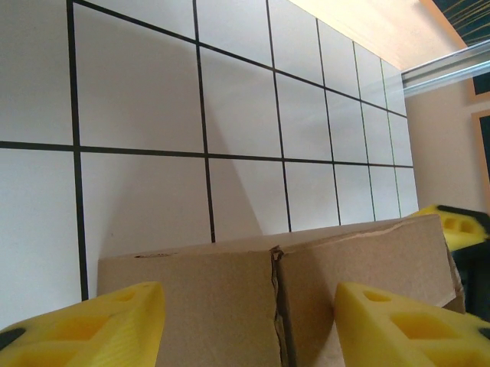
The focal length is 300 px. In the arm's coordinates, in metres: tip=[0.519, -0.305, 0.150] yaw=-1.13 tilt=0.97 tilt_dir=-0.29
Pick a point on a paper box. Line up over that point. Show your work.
Paper box: at (268, 298)
Going straight down, the gripper lands at: (248, 295)
Error right in the image: about -0.004 m
Error up in the image: about 0.001 m
Image right, in the arm's axes = (cos(yaw), sin(yaw)) = (cos(-1.13), sin(-1.13)) = (0.427, -0.904)
Image up, in the arm's axes = (-sin(yaw), cos(yaw)) = (0.904, 0.427)
Move = error right * image right + error up * image up = -0.004 * (0.427, -0.904) + 0.001 * (0.904, 0.427) = (-0.001, 0.004) m
Target = tip + move = (0.519, -0.305) + (-0.001, 0.004) = (0.518, -0.301) m
Distance to move = sqrt((-0.001)^2 + 0.004^2) = 0.004 m
Lined up already (within 0.02 m)? 0.004 < 0.02, so yes
